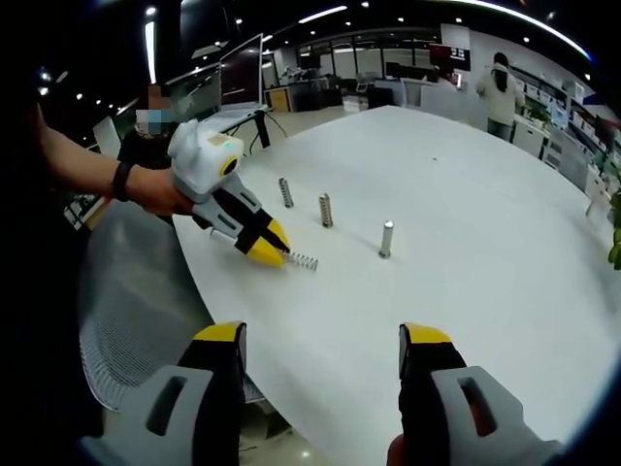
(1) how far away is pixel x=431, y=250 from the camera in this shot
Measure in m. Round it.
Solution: Maybe 0.26m.
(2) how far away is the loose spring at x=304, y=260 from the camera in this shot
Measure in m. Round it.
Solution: Maybe 0.29m.
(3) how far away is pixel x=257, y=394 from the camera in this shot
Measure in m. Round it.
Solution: Maybe 0.17m.
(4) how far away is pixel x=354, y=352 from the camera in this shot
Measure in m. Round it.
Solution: Maybe 0.19m.
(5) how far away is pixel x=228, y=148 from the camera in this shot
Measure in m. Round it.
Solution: Maybe 0.18m.
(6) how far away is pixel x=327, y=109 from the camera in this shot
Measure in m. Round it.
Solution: Maybe 4.27m.
